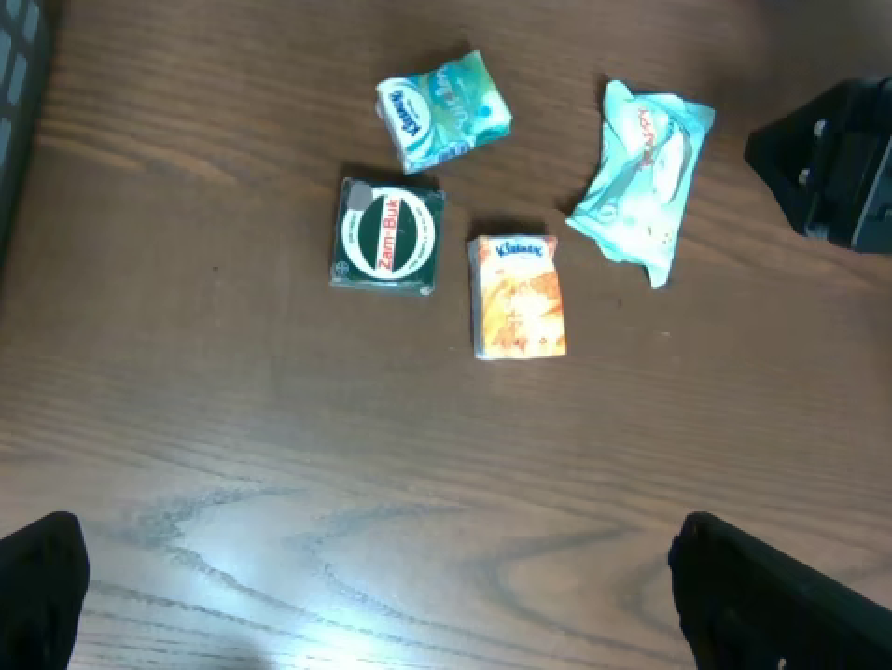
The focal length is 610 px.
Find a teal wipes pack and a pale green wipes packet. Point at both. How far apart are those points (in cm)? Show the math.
Teal wipes pack: at (627, 215), depth ≈ 38.1 cm
Pale green wipes packet: at (441, 107), depth ≈ 35.7 cm
Gap across the image ≈ 13.4 cm
Depth gap = 38.1 - 35.7 = 2.4 cm
Total distance = sqrt(gap across the image^2 + depth gap^2) = sqrt(13.4^2 + 2.4^2) = 13.6 cm
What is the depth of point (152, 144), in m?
0.38
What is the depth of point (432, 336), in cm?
38.4
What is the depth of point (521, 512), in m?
0.38
